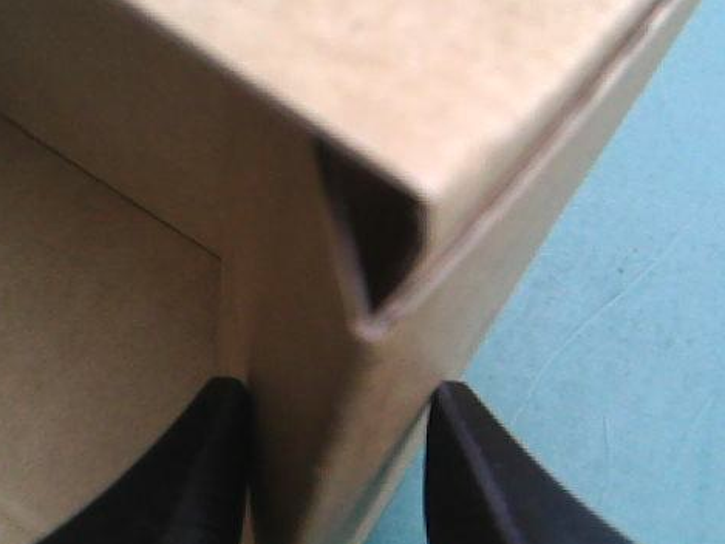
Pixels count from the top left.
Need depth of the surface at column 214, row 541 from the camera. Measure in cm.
about 10 centimetres

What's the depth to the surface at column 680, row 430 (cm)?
about 25 centimetres

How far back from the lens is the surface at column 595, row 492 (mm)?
about 243 millimetres

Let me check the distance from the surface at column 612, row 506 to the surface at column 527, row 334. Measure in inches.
about 2 inches

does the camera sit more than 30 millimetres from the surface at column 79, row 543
yes

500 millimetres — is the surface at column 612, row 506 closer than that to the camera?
yes

